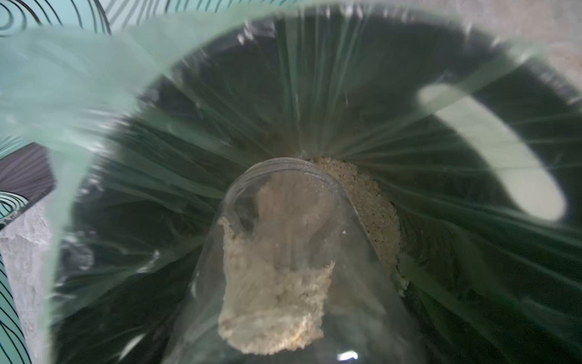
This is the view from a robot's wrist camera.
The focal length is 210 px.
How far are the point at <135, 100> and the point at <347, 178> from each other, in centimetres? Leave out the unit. 20.5
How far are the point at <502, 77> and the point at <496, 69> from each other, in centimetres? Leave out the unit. 0.3
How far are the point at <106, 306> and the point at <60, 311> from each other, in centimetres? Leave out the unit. 1.6
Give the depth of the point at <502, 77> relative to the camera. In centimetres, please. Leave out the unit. 7.1
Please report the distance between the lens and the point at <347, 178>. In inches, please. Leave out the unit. 9.6
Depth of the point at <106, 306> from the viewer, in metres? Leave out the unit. 0.096
